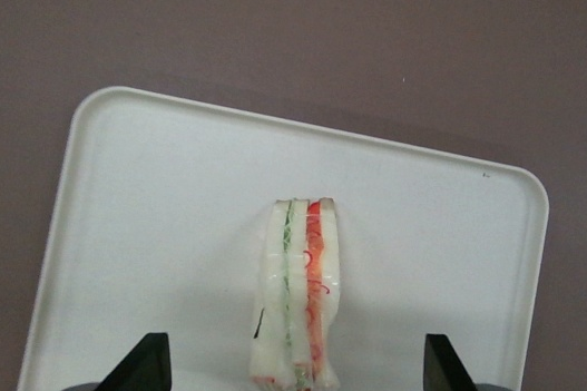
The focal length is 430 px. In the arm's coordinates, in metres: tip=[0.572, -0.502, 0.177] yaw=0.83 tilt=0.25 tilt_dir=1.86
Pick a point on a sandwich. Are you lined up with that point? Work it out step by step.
Sandwich: at (297, 301)
Where the gripper would land: (291, 294)
Offset right in the picture: about 0.003 m
Offset up in the picture: about -0.004 m
Picture right, in the arm's axes = (cos(yaw), sin(yaw)) = (cos(0.83), sin(0.83)) = (0.675, 0.738)
Picture up, in the arm's axes = (-sin(yaw), cos(yaw)) = (-0.738, 0.675)
Move = offset right * picture right + offset up * picture up = 0.003 * (0.675, 0.738) + (-0.004) * (-0.738, 0.675) = (0.005, 0.000) m
New position = tip + move = (0.572, -0.502) + (0.005, 0.000) = (0.577, -0.502) m
Distance to move = sqrt(0.005^2 + 0.000^2) = 0.005 m
Lined up (within 0.02 m)? 0.005 < 0.02, so yes
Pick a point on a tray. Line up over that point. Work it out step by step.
Tray: at (142, 218)
Where the gripper would land: (291, 294)
Offset right in the picture: about -0.110 m
Offset up in the picture: about 0.049 m
Picture right, in the arm's axes = (cos(yaw), sin(yaw)) = (cos(0.83), sin(0.83)) = (0.675, 0.738)
Picture up, in the arm's axes = (-sin(yaw), cos(yaw)) = (-0.738, 0.675)
Move = offset right * picture right + offset up * picture up = -0.110 * (0.675, 0.738) + 0.049 * (-0.738, 0.675) = (-0.110, -0.048) m
New position = tip + move = (0.572, -0.502) + (-0.110, -0.048) = (0.462, -0.550) m
Distance to move = sqrt((-0.110)^2 + (-0.048)^2) = 0.120 m
Lined up before moving (within 0.02 m)? 0.120 >= 0.02, so no
